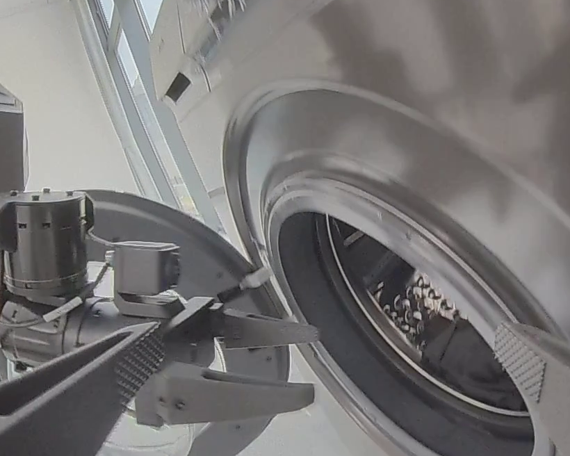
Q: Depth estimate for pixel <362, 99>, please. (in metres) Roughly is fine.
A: 0.15
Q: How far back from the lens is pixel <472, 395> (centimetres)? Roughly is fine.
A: 36
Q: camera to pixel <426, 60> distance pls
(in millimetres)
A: 107
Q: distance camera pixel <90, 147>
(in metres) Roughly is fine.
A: 3.51
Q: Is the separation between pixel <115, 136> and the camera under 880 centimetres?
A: Yes.
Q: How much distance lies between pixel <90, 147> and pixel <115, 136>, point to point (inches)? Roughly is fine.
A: 11
